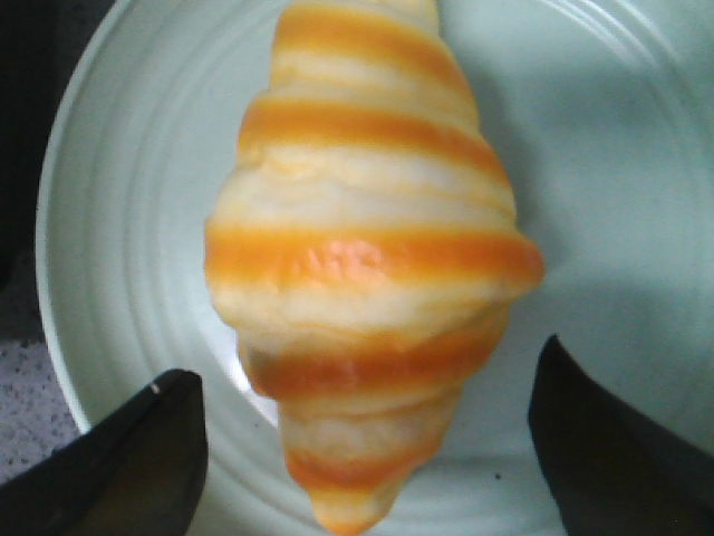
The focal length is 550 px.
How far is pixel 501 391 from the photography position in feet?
0.510

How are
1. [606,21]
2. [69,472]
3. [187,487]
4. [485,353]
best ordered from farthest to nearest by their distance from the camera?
[606,21], [485,353], [187,487], [69,472]

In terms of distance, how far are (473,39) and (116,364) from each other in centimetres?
13.8

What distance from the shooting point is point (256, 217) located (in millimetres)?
123

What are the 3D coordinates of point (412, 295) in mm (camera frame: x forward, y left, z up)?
(114, -12, -8)

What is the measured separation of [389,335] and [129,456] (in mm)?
54

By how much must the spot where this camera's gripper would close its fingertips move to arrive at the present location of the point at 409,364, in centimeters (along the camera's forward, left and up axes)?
(0.1, -0.9, 0.9)

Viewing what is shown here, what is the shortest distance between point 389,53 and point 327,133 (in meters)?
0.025

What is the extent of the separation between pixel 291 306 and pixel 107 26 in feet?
0.316

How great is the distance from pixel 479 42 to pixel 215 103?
0.080 meters

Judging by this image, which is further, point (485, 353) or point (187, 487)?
point (485, 353)

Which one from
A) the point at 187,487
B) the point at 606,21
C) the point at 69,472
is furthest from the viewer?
the point at 606,21

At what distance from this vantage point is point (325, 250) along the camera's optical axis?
115 mm

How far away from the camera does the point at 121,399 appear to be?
152mm

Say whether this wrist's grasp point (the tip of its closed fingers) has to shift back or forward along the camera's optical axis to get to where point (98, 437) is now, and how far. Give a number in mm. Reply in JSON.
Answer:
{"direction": "back", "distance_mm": 31}

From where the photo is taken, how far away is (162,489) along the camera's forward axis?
9.5 centimetres

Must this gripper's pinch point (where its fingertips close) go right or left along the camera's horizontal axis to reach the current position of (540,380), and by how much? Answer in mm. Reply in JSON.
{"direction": "right", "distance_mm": 34}

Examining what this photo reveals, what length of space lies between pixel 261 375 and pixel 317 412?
1.5 cm

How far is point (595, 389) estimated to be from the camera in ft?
0.319

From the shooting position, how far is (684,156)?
0.486 ft

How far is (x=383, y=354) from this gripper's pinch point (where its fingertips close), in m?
0.011

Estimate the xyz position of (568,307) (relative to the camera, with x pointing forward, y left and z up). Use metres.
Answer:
(0.155, -0.060, -0.015)

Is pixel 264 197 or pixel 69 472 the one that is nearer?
pixel 69 472

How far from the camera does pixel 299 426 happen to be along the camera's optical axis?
12.8 cm

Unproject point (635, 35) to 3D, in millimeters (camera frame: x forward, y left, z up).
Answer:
(149, -76, 59)

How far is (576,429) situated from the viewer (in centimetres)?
9.4

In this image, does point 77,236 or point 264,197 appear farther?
point 77,236
